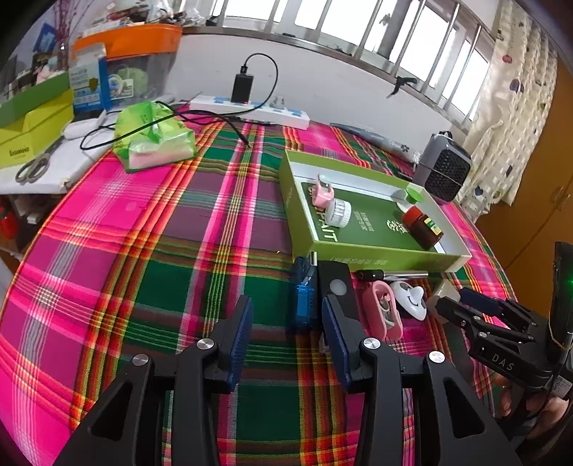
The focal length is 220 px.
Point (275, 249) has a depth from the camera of 184 millimetres.
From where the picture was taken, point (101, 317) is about 101 millimetres away.
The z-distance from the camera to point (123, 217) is 162 millimetres.
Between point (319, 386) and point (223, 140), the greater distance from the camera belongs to point (223, 140).
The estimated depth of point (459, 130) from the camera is 641 millimetres.
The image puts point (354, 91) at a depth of 569 millimetres.
